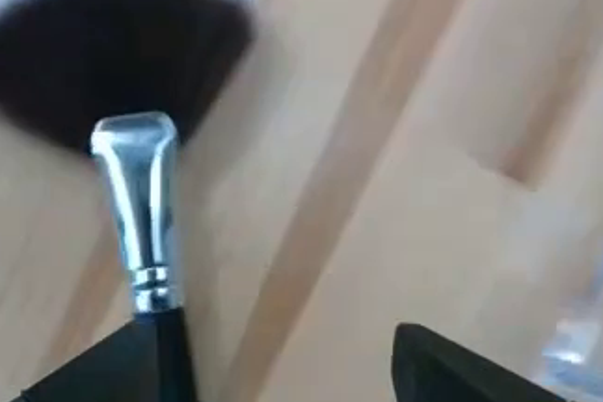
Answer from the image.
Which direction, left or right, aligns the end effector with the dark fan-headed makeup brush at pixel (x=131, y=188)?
Left for the dark fan-headed makeup brush at pixel (x=131, y=188).
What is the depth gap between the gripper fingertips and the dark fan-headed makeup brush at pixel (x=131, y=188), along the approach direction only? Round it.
Looks like 4 cm.
